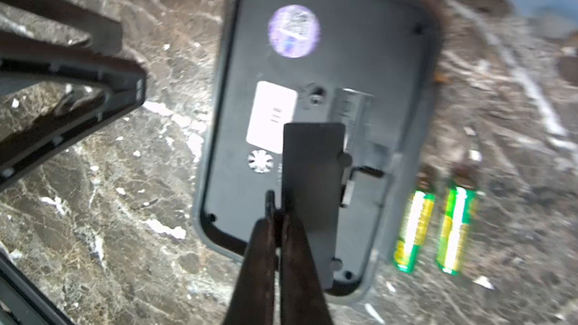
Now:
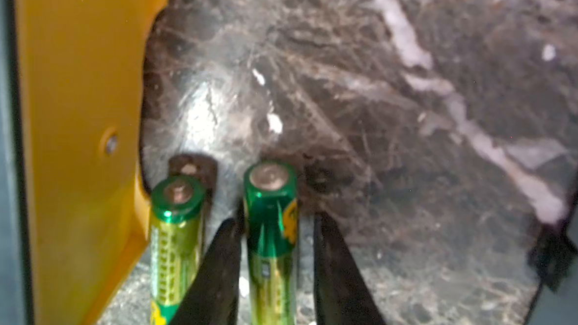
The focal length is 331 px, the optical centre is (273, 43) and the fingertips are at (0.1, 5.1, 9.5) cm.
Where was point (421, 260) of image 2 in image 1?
[554, 243]
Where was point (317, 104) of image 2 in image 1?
[499, 147]
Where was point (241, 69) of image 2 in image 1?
[459, 126]
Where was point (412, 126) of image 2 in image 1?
[552, 164]
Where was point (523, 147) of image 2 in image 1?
out of view
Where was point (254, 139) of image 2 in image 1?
[462, 162]
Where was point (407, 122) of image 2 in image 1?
[549, 162]
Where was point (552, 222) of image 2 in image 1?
out of view
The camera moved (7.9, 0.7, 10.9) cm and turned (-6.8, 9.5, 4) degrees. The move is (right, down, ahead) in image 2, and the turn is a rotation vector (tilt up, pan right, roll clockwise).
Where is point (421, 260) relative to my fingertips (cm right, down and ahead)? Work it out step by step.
Match in image 1: (554, 243)
Lens distortion: small
Corrected for the turn = (554, 243) rotated by (6.8, -9.5, -4) degrees = (468, 160)
Disparity in y = 160 - 260 = -100 px
Pixels from centre = 160 - 43 = 117 px
Depth = (focal length * move down - pixels from centre * move ahead) / disparity = (331 * 0.7 - 117 * 10.9) / (-100) = (231.7 - 1275.3) / (-100) = -1043.6 / (-100) = 10.4 cm
Right of the camera ≈ 4.7 cm
Down from the camera ≈ 6.3 cm
From the fingertips = (right, down, depth) - fingertips = (4.7, 6.3, 10.4) - (0.1, 5.1, 9.5) = (4.6, 1.2, 0.9) cm
Would closing now pinch that exact spot? maybe
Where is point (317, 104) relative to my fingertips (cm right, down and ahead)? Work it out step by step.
Match in image 1: (499, 147)
Lens distortion: small
Corrected for the turn = (499, 147) rotated by (6.8, -9.5, -4) degrees = (426, 86)
Disparity in x = 426 - 317 = 109 px
Pixels from centre = 426 - 273 = 153 px
Depth = (focal length * move right - pixels from centre * move ahead) / disparity = (331 * 7.9 - 153 * 10.9) / 109 = (2614.9 - 1667.7) / 109 = 947.2 / 109 = 8.7 cm
Right of the camera = (x - centre x) * depth / focal length = (317 - 273) * 8.7 / 331 = 1.2 cm
Down from the camera = (y - centre y) * depth / focal length = (104 - 43) * 8.7 / 331 = 1.6 cm
From the fingertips = (right, down, depth) - fingertips = (1.2, 1.6, 8.7) - (0.1, 5.1, 9.5) = (1.1, -3.5, -0.8) cm
Would closing now pinch that exact spot? no
